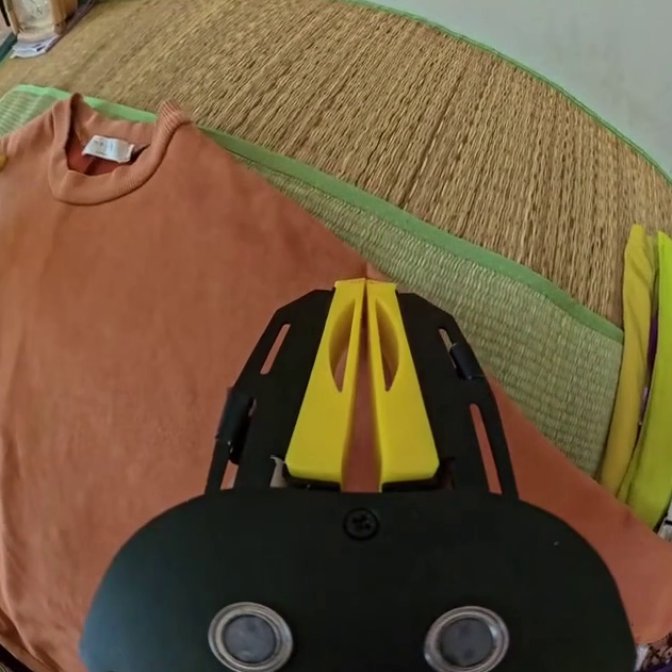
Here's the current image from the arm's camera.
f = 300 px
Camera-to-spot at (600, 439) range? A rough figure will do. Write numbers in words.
twenty-one centimetres
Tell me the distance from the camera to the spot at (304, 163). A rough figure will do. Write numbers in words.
twenty-four centimetres
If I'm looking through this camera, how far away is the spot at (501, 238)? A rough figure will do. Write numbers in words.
twenty-three centimetres
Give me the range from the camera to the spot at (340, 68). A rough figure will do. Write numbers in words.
twenty-five centimetres
